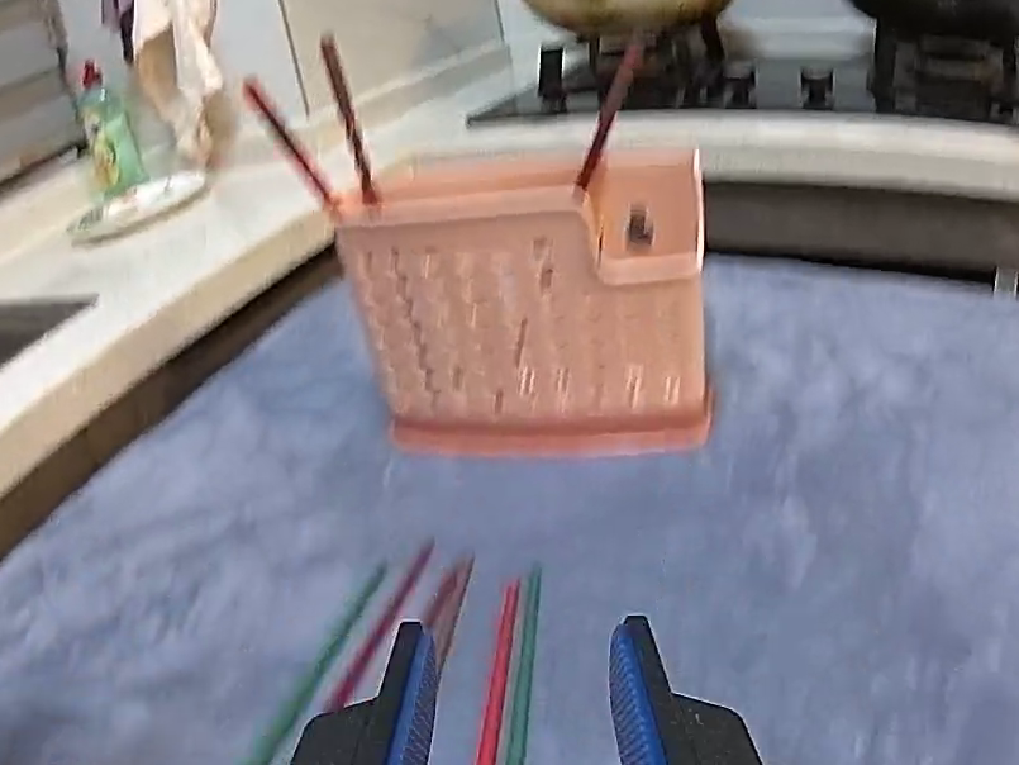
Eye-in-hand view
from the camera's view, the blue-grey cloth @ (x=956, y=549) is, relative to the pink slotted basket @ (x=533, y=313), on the right.
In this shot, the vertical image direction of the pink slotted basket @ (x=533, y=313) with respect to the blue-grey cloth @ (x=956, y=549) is up.
